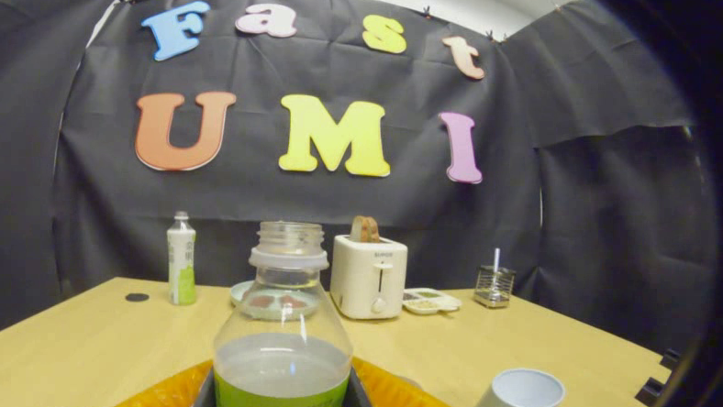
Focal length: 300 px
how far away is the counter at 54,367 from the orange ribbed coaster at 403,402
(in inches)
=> My estimate is 14.9 inches.
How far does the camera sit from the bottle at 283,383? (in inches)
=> Roughly 3.3 inches from the viewpoint.
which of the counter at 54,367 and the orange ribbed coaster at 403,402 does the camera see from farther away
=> The counter.
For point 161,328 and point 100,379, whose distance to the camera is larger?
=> That's point 161,328.
